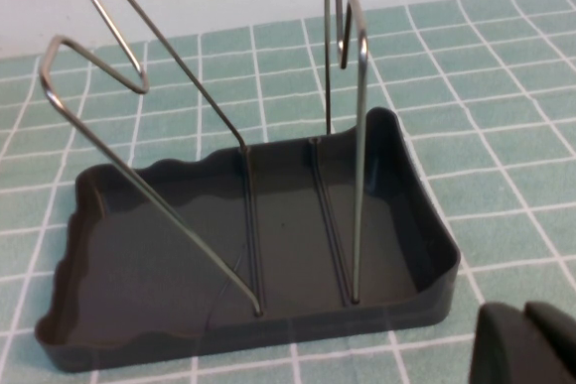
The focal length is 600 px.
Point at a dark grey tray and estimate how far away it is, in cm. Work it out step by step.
Location: (163, 272)
Endpoints: (60, 262), (436, 212)
Size in the image = √((436 - 60)² + (262 - 212)²) = 379 px
True size ≈ 21.0 cm
Depth = focal length × true size / size in the image = 600 × 21.0 / 379 = 33.2 cm
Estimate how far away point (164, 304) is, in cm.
32.9
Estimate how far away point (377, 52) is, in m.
0.526
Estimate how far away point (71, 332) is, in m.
0.316
